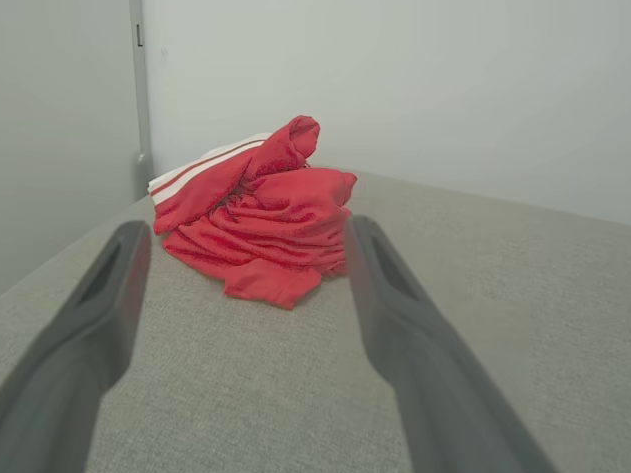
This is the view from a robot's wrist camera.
1. How far into the scene is the spot at (185,49), counting from the camera? Measure in centimeters. Leave out the unit.
76.5
2. How far back from the lens is the spot at (423,138)? Measure in centimeters. Leave out the unit.
72.5
3. Tell me the distance from the viewpoint to the spot at (616,279). Measure in centimeters. Leave out the unit.
39.3
4. How far apart are the spot at (616,279) and the spot at (263,51) in real space, point to point? Measure in centimeters. Leave out the unit.
55.5
5. Find the distance between the spot at (263,51) and the camera. Measure in centimeters. Leave out the unit.
73.1
